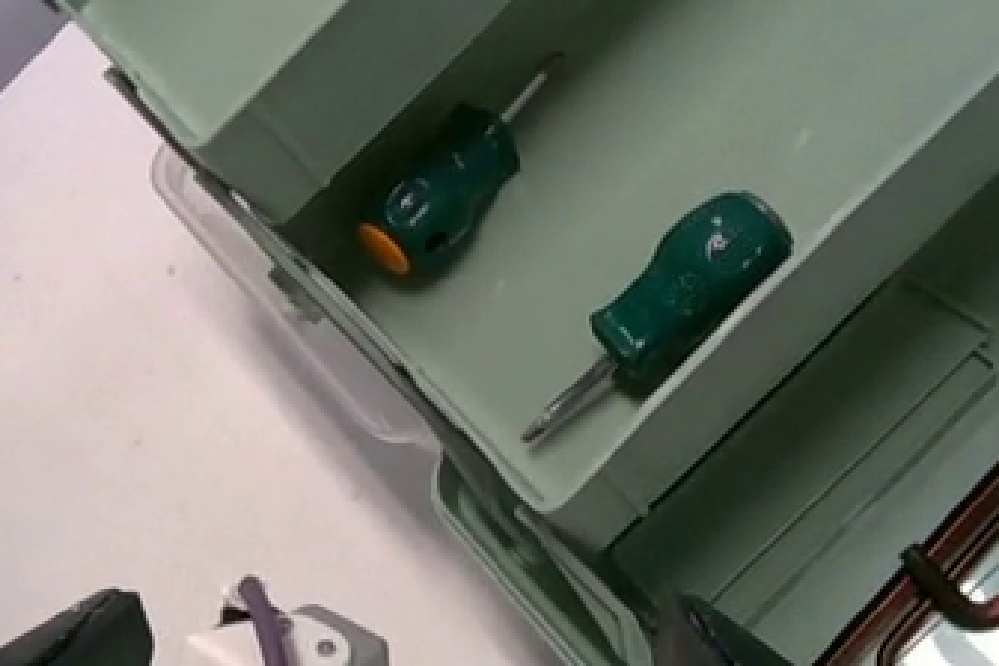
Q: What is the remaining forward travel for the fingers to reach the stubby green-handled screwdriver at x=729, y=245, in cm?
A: 18.0 centimeters
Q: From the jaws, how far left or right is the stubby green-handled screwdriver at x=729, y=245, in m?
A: right 0.084 meters
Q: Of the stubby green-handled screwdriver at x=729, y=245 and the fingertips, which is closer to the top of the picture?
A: the stubby green-handled screwdriver at x=729, y=245
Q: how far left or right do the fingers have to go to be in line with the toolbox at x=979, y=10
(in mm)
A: right 164 millimeters
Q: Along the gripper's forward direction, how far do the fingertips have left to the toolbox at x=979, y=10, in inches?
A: 9.8 inches
